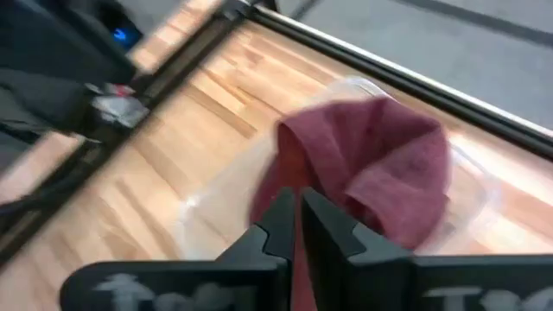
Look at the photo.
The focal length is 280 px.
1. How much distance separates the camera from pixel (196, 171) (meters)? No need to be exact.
Maybe 0.47 m.
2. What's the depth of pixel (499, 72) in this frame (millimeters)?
Close to 1341 mm.
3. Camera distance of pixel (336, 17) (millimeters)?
About 1736 mm.
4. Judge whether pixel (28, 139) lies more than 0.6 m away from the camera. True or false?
true
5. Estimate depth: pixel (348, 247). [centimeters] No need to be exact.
Close to 6 cm.
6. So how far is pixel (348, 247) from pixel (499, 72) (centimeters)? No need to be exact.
Close to 172 cm.
